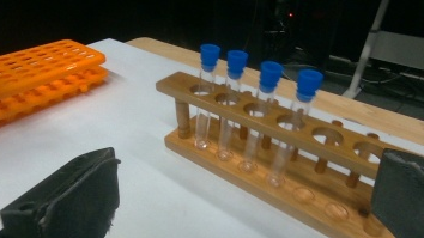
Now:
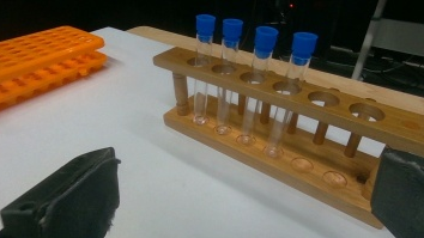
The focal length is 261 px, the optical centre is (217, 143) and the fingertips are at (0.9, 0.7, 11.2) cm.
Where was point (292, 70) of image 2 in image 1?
[296, 105]
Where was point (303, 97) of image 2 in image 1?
[307, 133]
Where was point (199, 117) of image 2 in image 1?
[200, 141]
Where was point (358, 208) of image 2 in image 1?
out of view
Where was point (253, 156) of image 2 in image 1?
[254, 184]
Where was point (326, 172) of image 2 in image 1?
[328, 204]
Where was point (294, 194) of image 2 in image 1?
[295, 225]
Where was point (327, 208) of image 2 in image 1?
out of view
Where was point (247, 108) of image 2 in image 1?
[250, 132]
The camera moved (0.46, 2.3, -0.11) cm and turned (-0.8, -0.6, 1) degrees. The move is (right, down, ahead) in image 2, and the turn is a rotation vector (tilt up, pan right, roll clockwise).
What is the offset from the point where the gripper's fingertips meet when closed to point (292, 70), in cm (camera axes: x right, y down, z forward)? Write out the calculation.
Same point in image 1: (296, 105)
Lens distortion: small
With the camera's turn undone = (296, 105) rotated by (0.8, 0.6, -1) degrees = (298, 100)
Shift in y = 100 - 70 = 30 px
Pixels from centre = 100 - 143 = -43 px
Depth = (focal length × move down - pixels from centre × move ahead) / shift = (261 × 2.3 - (-43) × (-0.11)) / 30 = (600.3 - 4.73) / 30 = 595.57 / 30 = 19.9 cm
Right of the camera = (x - centre x) × depth / focal length = (292 - 217) × 19.9 / 261 = 5.7 cm
Down from the camera = (y - centre y) × depth / focal length = (70 - 143) × 19.9 / 261 = -5.6 cm
Offset = (right, down, depth) - fingertips = (5.7, -5.6, 19.9) - (0.9, 0.7, 11.2) = (4.8, -6.3, 8.7) cm
Is that point where the fingertips would close? no
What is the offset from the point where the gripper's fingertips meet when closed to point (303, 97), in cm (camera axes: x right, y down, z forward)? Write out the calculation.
Same point in image 1: (307, 133)
Lens distortion: small
With the camera's turn undone = (307, 133) rotated by (0.8, 0.6, -1) degrees = (310, 128)
Shift in y = 128 - 97 = 31 px
Pixels from centre = 128 - 143 = -15 px
Depth = (focal length × move down - pixels from centre × move ahead) / shift = (261 × 2.3 - (-15) × (-0.11)) / 31 = (600.3 - 1.65) / 31 = 598.65 / 31 = 19.3 cm
Right of the camera = (x - centre x) × depth / focal length = (303 - 217) × 19.3 / 261 = 6.4 cm
Down from the camera = (y - centre y) × depth / focal length = (97 - 143) × 19.3 / 261 = -3.4 cm
Offset = (right, down, depth) - fingertips = (6.4, -3.4, 19.3) - (0.9, 0.7, 11.2) = (5.5, -4.1, 8.1) cm
Is that point where the fingertips would close? no
